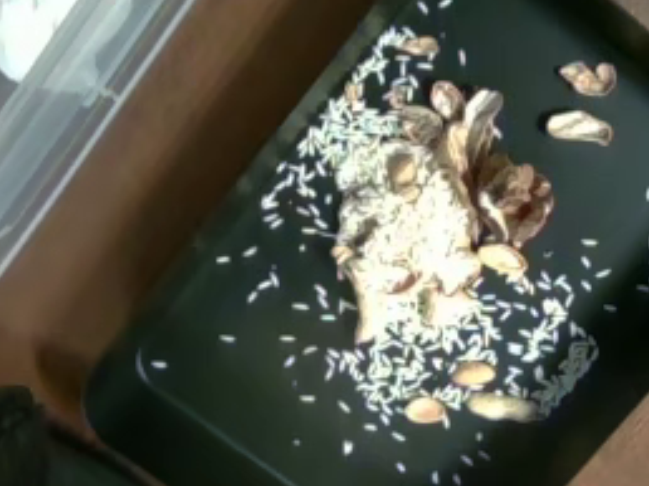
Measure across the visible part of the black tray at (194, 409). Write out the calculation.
Actual size ~ 19.7 cm
Edge pixels: (267, 146), (614, 424)
Apparent size = sqrt((614 - 267)**2 + (424 - 146)**2) = 445 px
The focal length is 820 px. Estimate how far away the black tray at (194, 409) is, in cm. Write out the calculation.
Depth = focal length * actual size / apparent size = 820 * 19.7 / 445 = 36.3 cm
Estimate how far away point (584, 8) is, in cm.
33.9
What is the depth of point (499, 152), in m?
0.357
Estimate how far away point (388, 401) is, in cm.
37.6
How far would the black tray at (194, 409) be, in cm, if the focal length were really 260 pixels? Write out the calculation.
Depth = focal length * actual size / apparent size = 260 * 19.7 / 445 = 11.5 cm
